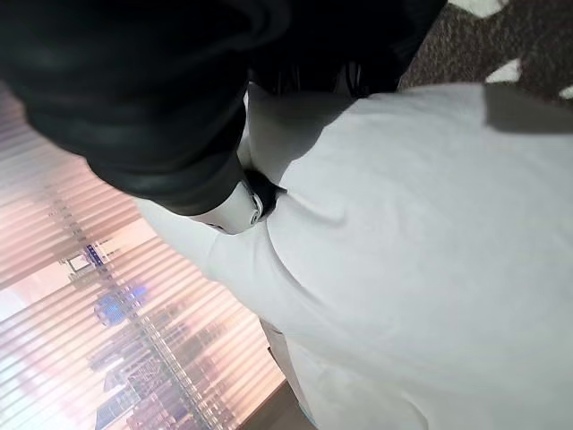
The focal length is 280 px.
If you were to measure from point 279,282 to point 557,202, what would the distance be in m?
0.099

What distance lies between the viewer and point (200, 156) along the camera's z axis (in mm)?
69

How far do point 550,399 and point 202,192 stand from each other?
0.493 feet

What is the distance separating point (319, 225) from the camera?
0.330 ft

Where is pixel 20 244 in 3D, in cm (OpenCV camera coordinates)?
(-82.8, 5.1, 92.6)

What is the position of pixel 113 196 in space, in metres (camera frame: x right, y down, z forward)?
(-0.578, -0.116, 1.027)

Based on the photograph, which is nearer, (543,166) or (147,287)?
(543,166)

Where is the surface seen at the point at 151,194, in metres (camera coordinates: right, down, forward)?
(-0.032, -0.009, 0.074)

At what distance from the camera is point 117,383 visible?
3.112 feet

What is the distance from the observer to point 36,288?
93.4cm

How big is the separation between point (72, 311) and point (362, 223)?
114.3 cm

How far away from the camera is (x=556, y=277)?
0.091 metres

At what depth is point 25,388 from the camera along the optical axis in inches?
34.01

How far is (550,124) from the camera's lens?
8.7 cm

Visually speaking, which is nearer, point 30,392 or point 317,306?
point 317,306

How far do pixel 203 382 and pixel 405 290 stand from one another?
1.139 meters

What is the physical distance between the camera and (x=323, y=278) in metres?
0.105

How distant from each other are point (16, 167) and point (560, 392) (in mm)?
1249

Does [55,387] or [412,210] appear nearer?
[412,210]

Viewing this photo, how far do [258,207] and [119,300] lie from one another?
1092 millimetres

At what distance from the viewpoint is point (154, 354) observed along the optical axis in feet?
3.312
